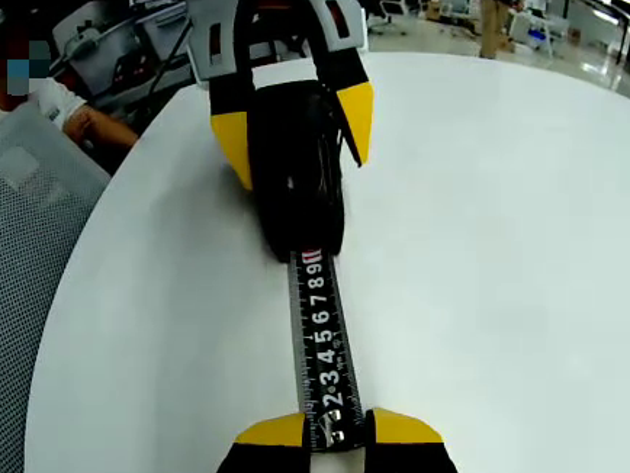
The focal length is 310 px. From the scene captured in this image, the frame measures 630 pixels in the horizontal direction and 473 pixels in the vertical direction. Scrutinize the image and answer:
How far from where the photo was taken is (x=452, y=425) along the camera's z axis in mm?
107

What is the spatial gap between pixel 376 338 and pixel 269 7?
0.206 metres

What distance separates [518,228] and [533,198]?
43 millimetres

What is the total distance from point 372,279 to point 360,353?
0.043 m

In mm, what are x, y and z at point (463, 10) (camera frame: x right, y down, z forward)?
(1938, -3204, 3040)

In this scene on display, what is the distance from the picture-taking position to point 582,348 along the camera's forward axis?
11.4cm

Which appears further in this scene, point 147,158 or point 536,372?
point 147,158

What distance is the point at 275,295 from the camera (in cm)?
16.6

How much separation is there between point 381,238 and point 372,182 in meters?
0.053

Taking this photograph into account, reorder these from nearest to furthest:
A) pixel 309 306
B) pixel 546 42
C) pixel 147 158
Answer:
pixel 309 306 < pixel 147 158 < pixel 546 42

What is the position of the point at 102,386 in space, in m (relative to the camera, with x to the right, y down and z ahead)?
(-0.130, 0.085, 0.135)

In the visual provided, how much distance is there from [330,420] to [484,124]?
301 millimetres

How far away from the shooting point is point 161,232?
0.213 meters

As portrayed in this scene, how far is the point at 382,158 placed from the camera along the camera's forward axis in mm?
234

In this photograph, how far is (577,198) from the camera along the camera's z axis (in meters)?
0.189

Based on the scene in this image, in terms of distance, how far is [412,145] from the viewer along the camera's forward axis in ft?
0.801

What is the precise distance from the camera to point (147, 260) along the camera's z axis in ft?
0.645

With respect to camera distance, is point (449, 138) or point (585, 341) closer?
point (585, 341)

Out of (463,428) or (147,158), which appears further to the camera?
(147,158)

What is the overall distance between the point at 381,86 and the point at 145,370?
0.369 metres

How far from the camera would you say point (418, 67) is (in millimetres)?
393

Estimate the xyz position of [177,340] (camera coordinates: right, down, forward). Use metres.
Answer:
(-0.078, 0.056, 0.153)

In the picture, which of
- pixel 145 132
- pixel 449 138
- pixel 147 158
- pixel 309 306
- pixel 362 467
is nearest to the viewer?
pixel 362 467
